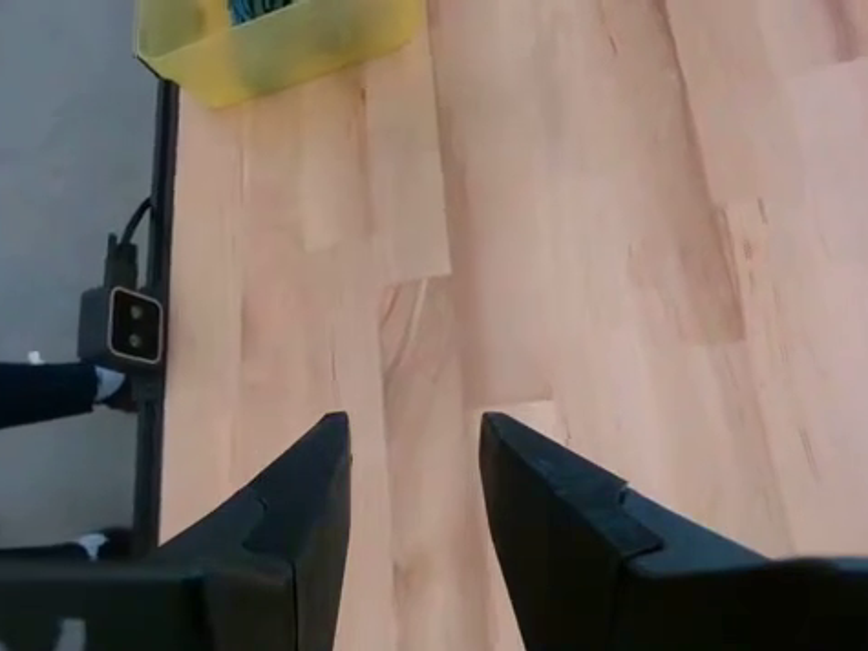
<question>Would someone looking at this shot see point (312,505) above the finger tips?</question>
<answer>no</answer>
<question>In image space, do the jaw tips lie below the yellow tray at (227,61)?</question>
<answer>yes</answer>
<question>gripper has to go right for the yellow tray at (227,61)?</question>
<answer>no</answer>
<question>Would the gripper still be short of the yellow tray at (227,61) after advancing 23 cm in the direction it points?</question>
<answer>yes</answer>
